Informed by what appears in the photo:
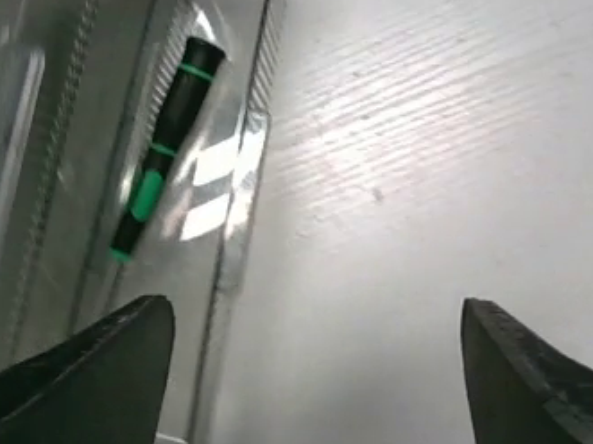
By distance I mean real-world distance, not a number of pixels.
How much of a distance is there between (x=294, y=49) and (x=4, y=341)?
7.96 inches

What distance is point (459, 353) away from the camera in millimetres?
356

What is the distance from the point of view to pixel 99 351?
111mm

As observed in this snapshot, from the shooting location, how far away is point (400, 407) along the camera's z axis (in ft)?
1.17

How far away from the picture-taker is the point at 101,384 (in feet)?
0.36

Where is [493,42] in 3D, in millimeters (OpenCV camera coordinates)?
(103, -93, 361)

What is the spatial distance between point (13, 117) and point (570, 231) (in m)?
0.27

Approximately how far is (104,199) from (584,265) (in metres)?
0.25

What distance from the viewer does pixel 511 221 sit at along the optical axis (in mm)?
357

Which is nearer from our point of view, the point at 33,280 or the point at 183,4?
the point at 33,280

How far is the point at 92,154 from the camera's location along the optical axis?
355 millimetres

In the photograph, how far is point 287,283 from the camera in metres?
0.36

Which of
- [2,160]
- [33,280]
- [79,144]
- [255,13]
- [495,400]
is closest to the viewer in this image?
[495,400]

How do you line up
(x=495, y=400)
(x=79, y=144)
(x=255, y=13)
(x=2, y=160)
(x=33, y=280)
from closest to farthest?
(x=495, y=400), (x=2, y=160), (x=33, y=280), (x=79, y=144), (x=255, y=13)

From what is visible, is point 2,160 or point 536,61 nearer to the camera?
point 2,160

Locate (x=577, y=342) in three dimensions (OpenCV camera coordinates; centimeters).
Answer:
(14.5, 6.2, 35.2)

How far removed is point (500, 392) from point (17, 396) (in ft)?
0.23

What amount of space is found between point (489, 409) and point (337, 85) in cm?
26.7

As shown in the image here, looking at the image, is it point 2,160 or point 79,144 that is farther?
point 79,144

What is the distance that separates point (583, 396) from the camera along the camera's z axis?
0.09m

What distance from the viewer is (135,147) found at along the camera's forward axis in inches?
14.51

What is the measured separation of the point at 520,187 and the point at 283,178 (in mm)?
122

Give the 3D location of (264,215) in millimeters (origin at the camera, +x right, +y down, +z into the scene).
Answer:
(-16, -3, 364)
